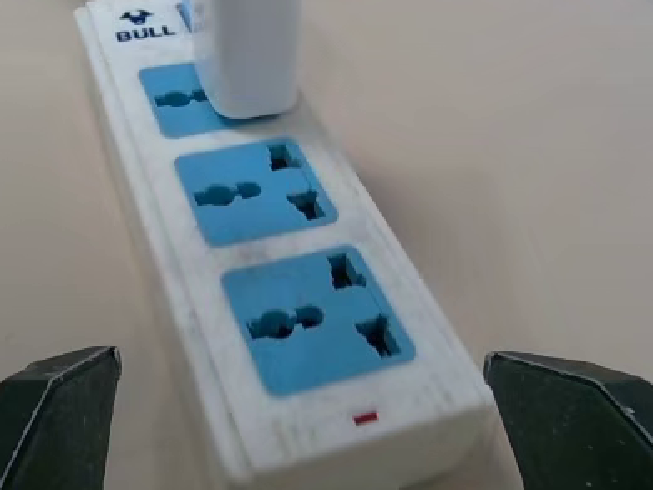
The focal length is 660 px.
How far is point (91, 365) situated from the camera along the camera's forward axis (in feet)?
0.280

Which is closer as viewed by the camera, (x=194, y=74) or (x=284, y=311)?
(x=284, y=311)

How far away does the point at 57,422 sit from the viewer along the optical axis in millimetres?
70

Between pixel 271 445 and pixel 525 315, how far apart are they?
0.356ft

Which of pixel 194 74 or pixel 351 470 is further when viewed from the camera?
pixel 194 74

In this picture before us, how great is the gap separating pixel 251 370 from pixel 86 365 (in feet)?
0.165

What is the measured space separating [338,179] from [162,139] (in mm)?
49

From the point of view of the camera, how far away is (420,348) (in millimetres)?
140

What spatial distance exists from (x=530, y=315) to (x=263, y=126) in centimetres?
9.6

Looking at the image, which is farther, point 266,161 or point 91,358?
point 266,161

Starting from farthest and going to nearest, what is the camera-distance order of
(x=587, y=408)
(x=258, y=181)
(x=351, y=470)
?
(x=258, y=181), (x=351, y=470), (x=587, y=408)

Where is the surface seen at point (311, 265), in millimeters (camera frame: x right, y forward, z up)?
(-4, 153, -5)

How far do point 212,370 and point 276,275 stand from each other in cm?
2.9

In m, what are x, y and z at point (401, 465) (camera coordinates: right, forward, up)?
(0.016, 0.137, -0.046)

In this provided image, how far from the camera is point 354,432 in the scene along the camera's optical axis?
0.124 meters

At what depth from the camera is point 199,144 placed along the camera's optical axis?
0.586 feet

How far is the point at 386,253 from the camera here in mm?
159

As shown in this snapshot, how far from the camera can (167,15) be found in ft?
0.723

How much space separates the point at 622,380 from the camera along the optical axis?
0.260 ft

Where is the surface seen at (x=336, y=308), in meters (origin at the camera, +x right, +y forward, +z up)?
(0.002, 0.144, -0.014)

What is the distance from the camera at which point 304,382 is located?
13.0 centimetres

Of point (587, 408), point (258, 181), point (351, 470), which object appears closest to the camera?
point (587, 408)

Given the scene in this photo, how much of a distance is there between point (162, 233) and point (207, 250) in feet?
0.041
